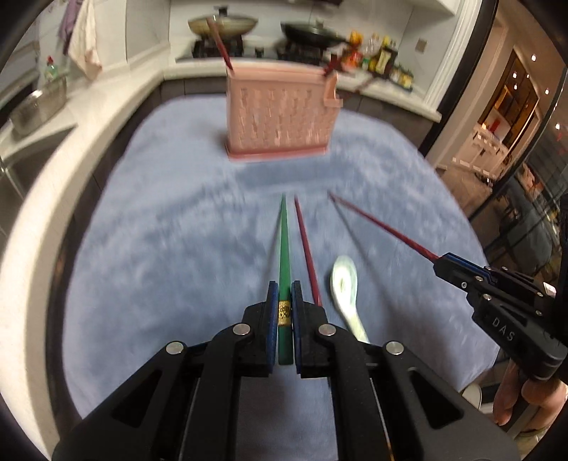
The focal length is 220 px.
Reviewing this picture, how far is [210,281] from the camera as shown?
0.214 m

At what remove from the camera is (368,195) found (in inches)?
13.06

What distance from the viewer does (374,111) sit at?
2.736 ft

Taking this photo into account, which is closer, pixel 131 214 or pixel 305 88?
pixel 131 214

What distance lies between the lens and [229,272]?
0.738 feet

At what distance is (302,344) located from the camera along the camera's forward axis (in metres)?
0.068

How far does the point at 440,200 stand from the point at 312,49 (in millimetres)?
914

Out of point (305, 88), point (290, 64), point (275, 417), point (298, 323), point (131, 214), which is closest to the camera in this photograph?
point (298, 323)

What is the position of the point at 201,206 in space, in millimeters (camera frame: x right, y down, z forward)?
(-108, -31, 269)

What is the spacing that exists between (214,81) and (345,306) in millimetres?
799

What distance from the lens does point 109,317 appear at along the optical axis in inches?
6.41

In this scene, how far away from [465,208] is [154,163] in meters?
2.897

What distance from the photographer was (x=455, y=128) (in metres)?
1.580

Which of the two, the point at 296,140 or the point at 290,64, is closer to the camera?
the point at 296,140

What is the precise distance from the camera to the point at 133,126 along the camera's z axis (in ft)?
1.324

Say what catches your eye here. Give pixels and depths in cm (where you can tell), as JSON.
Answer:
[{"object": "holder", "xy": [280, 114], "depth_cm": 29.0}, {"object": "blue mat", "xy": [160, 248], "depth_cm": 22.2}, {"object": "white counter", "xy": [53, 170]}, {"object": "metal bowl", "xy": [36, 106]}, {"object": "green chopstick", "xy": [284, 245]}]

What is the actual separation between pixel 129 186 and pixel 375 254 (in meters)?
0.375

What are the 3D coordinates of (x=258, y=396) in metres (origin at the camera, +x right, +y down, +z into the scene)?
(-0.024, 0.154, 0.158)
